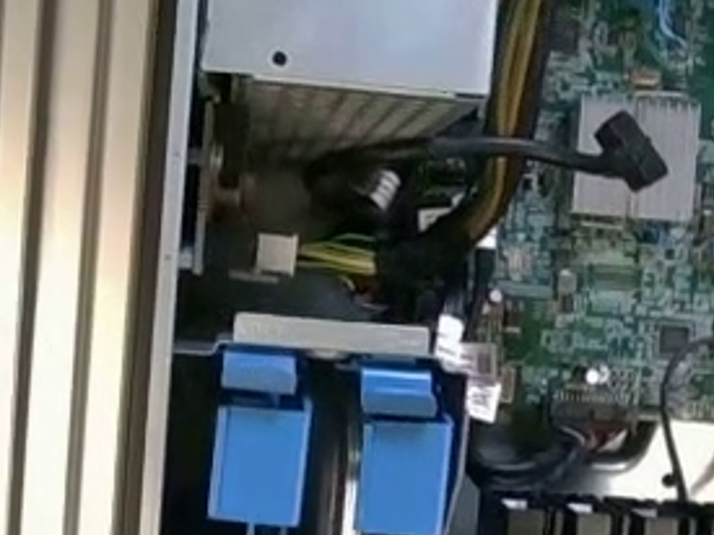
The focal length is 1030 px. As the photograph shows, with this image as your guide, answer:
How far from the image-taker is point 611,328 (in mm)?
385

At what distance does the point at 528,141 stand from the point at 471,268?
5.2 centimetres

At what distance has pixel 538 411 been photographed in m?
0.380

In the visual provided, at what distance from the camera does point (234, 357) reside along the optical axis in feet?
0.746

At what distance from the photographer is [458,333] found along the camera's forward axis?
318 mm

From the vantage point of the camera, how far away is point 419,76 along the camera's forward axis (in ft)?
0.735

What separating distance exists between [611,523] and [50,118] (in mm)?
243

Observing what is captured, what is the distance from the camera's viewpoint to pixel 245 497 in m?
0.229

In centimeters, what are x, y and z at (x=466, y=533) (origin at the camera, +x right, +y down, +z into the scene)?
(3.7, 9.0, 34.4)

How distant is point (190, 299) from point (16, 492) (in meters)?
0.178

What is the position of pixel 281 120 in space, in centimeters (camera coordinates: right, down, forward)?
(-2.0, -3.9, 27.4)

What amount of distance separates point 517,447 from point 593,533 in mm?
75

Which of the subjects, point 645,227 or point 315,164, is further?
point 645,227

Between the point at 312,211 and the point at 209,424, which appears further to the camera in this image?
the point at 312,211

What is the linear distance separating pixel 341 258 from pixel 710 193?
0.164 m

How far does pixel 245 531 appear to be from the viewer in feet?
0.849

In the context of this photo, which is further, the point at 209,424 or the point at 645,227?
the point at 645,227

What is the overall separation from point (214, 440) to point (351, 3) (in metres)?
0.103

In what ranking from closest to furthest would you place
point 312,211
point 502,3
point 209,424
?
point 209,424 < point 502,3 < point 312,211

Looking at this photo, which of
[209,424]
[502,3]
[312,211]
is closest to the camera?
[209,424]

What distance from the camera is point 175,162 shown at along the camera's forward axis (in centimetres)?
21.3

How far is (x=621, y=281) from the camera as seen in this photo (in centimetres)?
38.4

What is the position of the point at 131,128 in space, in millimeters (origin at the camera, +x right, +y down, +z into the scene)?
(-85, -52, 383)
